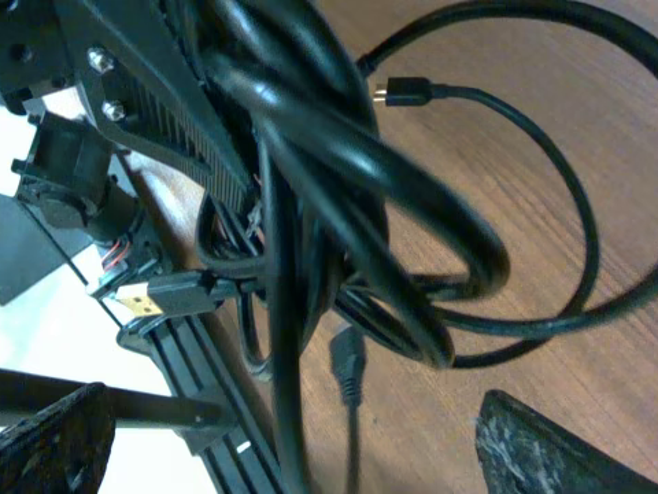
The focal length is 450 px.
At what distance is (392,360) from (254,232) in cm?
31.3

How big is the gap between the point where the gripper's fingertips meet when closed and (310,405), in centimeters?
33.9

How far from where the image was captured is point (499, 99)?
19.73 inches

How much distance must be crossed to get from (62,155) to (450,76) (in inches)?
16.79

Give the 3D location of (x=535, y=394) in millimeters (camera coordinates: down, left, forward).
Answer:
(126, -175, 391)

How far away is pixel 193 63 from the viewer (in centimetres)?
12.2

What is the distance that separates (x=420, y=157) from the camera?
1.632 ft

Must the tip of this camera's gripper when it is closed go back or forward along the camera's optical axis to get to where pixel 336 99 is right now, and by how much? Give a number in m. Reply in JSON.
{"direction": "back", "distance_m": 0.020}

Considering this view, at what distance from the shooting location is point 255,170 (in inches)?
4.83

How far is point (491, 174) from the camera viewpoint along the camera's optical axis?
0.476 metres

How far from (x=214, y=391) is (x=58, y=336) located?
1.290 metres

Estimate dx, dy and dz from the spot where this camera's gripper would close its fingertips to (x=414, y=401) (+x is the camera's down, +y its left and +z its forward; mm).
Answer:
(103, -82, 308)

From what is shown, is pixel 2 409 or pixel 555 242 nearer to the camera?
pixel 2 409

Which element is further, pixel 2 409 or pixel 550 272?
pixel 550 272

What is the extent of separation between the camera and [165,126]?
0.144 metres

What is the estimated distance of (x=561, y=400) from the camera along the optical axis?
386 mm

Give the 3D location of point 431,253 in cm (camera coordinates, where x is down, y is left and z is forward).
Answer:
(0.6, -10.1, 45.3)

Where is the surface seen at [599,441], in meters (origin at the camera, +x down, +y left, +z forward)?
(0.156, -0.217, 0.371)

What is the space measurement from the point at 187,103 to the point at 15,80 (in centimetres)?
7.2

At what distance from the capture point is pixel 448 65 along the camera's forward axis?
54.1 cm

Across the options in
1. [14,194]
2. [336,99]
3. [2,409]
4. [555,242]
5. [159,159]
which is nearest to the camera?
[336,99]

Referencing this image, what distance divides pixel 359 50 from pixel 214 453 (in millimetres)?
493

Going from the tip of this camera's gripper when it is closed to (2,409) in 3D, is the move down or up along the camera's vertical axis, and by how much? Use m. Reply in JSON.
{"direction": "down", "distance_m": 0.037}

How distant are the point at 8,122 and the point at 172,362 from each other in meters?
0.258

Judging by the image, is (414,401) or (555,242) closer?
(414,401)

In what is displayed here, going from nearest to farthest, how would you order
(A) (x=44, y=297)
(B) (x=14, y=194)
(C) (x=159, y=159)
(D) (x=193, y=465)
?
1. (C) (x=159, y=159)
2. (B) (x=14, y=194)
3. (D) (x=193, y=465)
4. (A) (x=44, y=297)

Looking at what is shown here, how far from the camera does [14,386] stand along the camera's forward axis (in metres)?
0.193
